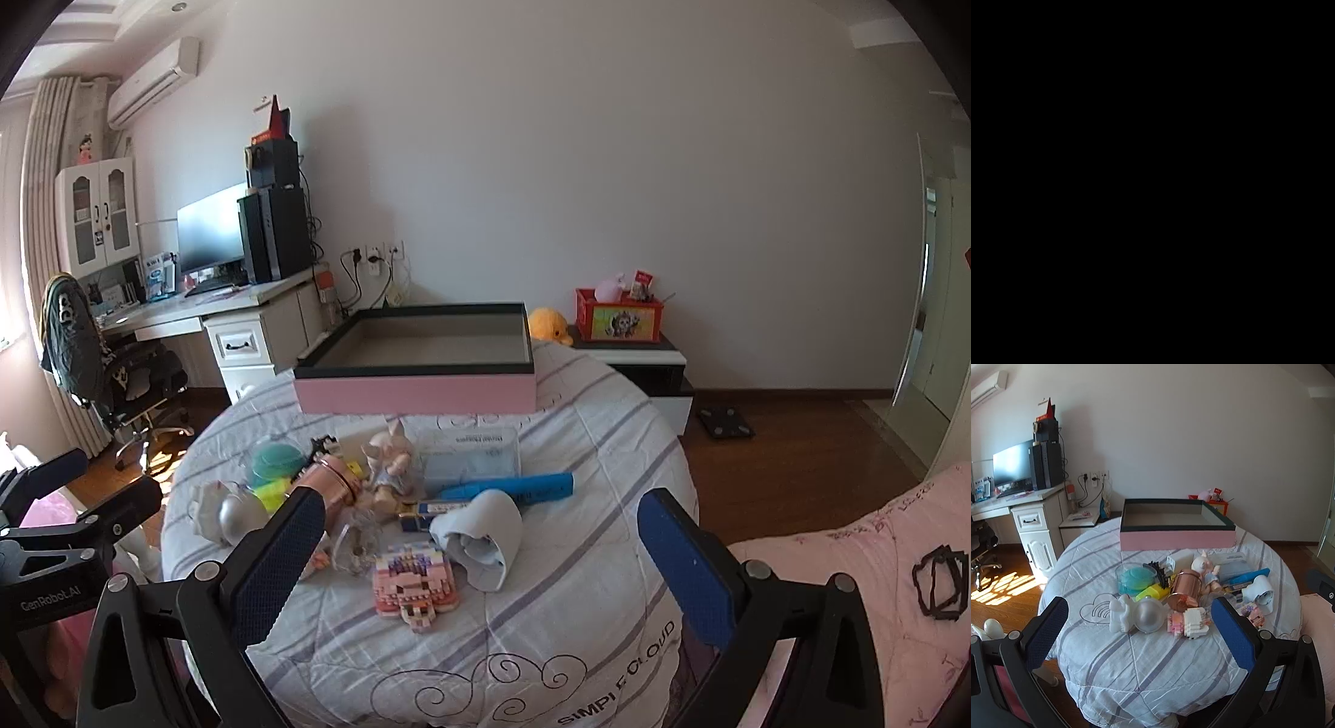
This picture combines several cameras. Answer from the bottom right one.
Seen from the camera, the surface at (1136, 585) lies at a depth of 27cm.
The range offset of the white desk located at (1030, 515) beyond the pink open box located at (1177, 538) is 58cm.
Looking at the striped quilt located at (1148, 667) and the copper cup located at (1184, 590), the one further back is the copper cup.
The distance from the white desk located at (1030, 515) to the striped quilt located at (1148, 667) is 122cm.
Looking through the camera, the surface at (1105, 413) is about 115cm away.
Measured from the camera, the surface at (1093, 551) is 38cm away.
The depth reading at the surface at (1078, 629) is 20cm.
